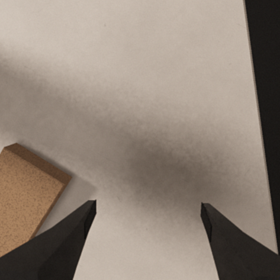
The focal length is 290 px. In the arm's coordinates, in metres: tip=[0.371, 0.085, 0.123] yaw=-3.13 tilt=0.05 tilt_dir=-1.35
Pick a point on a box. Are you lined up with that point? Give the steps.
Box: pixel (10, 205)
Spot straight below the gripper: (150, 177)
Offset right in the picture ≈ -0.100 m
Offset up in the picture ≈ -0.017 m
Picture right, in the arm's axes = (cos(yaw), sin(yaw)) = (cos(-3.13), sin(-3.13)) = (-1.000, -0.012)
Picture up, in the arm's axes = (-sin(yaw), cos(yaw)) = (0.012, -1.000)
Move = offset right * picture right + offset up * picture up = -0.100 * (-1.000, -0.012) + (-0.017) * (0.012, -1.000) = (0.100, 0.018) m
Target = tip + move = (0.371, 0.085) + (0.100, 0.018) = (0.471, 0.103) m
Length of the move = sqrt(0.100^2 + 0.018^2) = 0.102 m
Lined up (within 0.02 m)? 0.102 >= 0.02, so no
